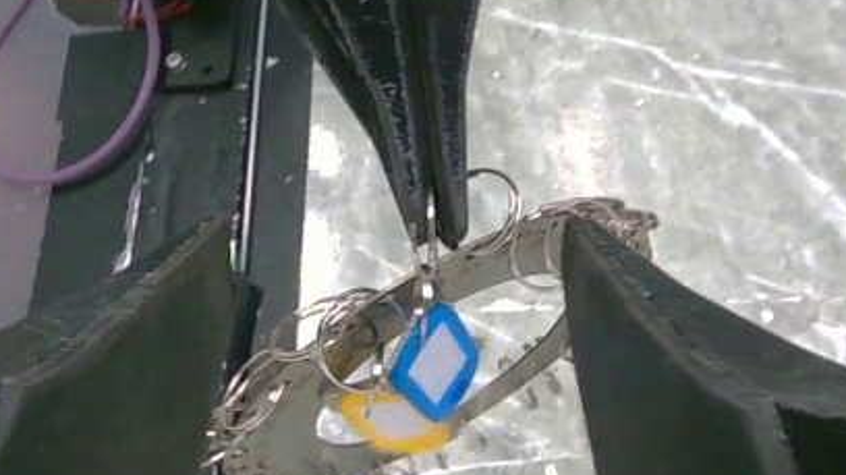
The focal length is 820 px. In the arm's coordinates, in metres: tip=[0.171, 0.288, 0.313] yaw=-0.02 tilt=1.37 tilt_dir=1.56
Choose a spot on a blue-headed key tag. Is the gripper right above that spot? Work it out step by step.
Blue-headed key tag: at (438, 359)
Going straight down, the gripper lands at: (417, 309)
Offset right in the picture: about 0.004 m
Offset up in the picture: about -0.011 m
Picture right, in the arm's axes = (cos(yaw), sin(yaw)) = (cos(-0.02), sin(-0.02)) = (1.000, -0.020)
Picture up, in the arm's axes = (-sin(yaw), cos(yaw)) = (0.020, 1.000)
Move = offset right * picture right + offset up * picture up = 0.004 * (1.000, -0.020) + (-0.011) * (0.020, 1.000) = (0.004, -0.011) m
Goal = tip + move = (0.171, 0.288) + (0.004, -0.011) = (0.175, 0.277) m
Distance to move = sqrt(0.004^2 + (-0.011)^2) = 0.012 m
Lined up (within 0.02 m)? 0.012 < 0.02, so yes
